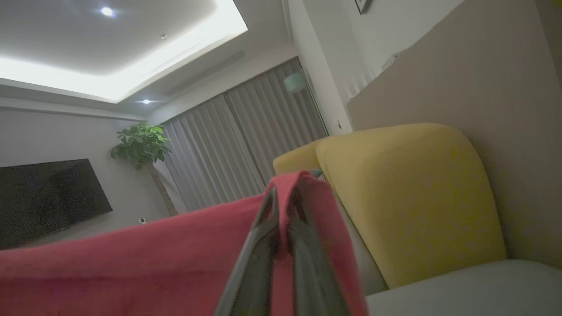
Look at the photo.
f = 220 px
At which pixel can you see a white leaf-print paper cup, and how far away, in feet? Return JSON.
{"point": null, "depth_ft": null}
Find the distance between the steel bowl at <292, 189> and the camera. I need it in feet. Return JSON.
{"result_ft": null}
What distance is there between the point at <130, 58> and the point at <487, 148>? I need it in feet. Return JSON.
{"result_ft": 11.3}
the point at <145, 95> further from lens than the point at <498, 195>
Return JSON.
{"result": true}
Can you see a yellow backrest? Return JSON.
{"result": true}
